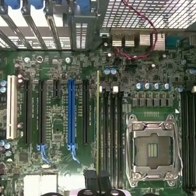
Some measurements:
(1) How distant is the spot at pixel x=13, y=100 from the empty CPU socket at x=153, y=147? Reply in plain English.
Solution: About 205 mm apart.
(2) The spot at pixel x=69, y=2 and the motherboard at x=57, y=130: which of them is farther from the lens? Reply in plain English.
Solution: The motherboard at x=57, y=130, by depth.
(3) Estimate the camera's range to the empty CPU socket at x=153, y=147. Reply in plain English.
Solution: I'd say 289 mm.
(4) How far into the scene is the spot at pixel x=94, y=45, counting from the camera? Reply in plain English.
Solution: About 293 mm from the camera.
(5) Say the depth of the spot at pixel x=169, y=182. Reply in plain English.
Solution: 290 mm.
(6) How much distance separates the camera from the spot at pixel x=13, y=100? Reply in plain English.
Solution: 266 mm, roughly.
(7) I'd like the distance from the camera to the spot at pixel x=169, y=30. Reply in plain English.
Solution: Depth: 271 mm.
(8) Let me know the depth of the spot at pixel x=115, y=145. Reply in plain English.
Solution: Roughly 286 mm.
